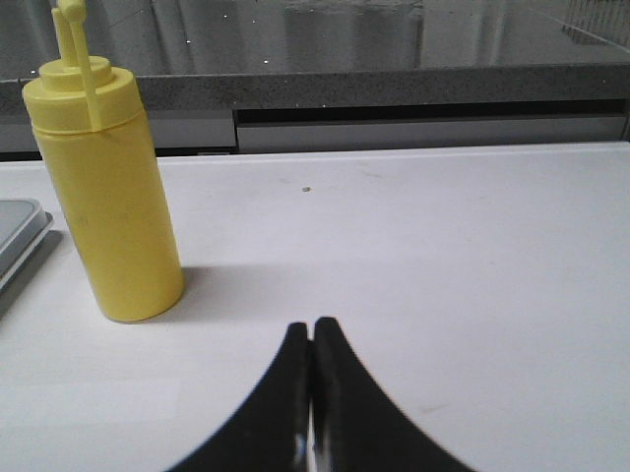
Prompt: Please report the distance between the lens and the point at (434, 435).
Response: Close to 264 millimetres.

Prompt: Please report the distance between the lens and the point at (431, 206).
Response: Close to 465 millimetres.

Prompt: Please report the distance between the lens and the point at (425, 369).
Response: Close to 301 millimetres.

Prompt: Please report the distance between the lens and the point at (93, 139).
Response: Close to 268 millimetres.

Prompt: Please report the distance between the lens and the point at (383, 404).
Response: Close to 78 millimetres.

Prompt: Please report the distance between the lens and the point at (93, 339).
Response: Close to 331 millimetres.

